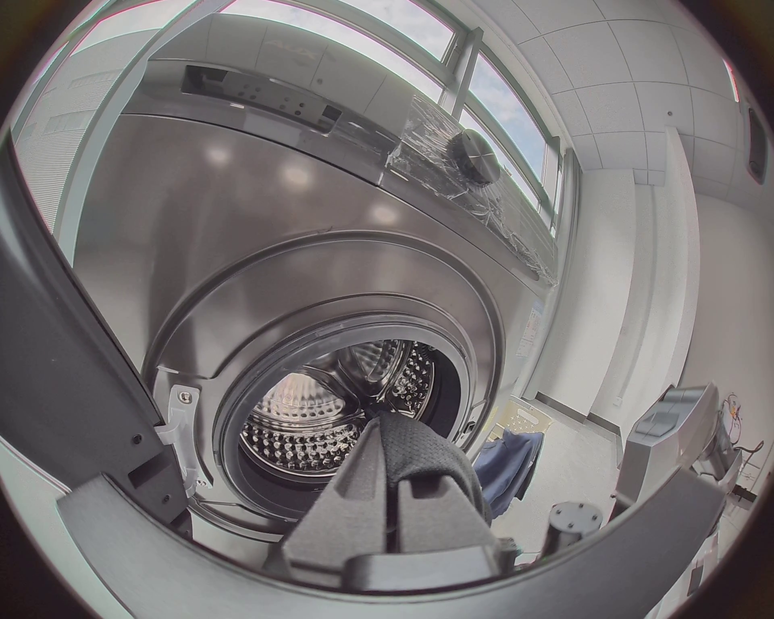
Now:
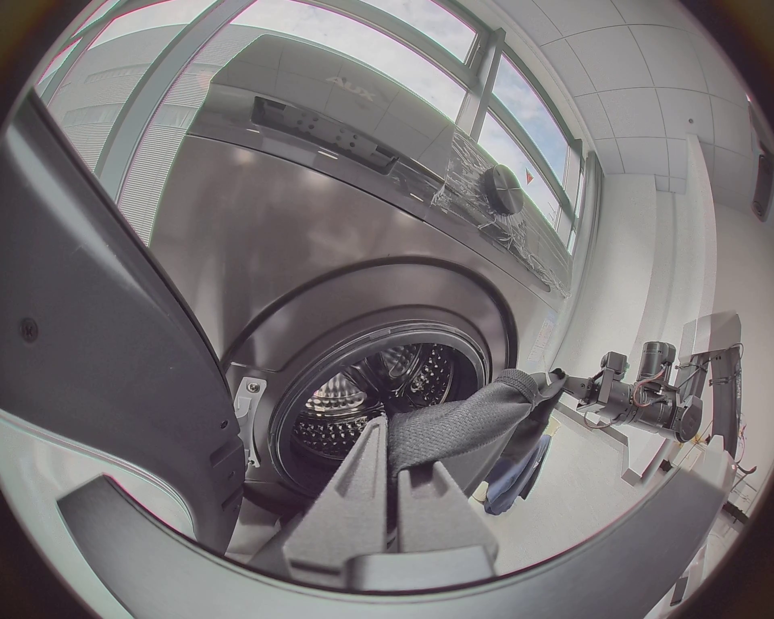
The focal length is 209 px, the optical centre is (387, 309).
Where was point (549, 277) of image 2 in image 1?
[534, 261]
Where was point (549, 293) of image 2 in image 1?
[535, 281]
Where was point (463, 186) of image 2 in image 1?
[426, 148]
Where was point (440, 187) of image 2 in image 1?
[395, 147]
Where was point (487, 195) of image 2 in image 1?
[457, 161]
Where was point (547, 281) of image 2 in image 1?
[532, 266]
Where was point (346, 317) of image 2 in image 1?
[287, 308]
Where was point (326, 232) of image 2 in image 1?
[256, 202]
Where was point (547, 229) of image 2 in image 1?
[530, 210]
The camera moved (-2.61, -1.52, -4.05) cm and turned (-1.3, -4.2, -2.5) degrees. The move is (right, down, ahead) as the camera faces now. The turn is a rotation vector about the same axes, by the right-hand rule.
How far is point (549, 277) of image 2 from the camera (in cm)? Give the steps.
Same point in image 1: (534, 261)
Lens distortion: too large to triangulate
Depth ~ 29.9 cm
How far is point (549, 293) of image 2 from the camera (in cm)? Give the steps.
Same point in image 1: (535, 281)
Lens distortion: too large to triangulate
Depth ~ 32.4 cm
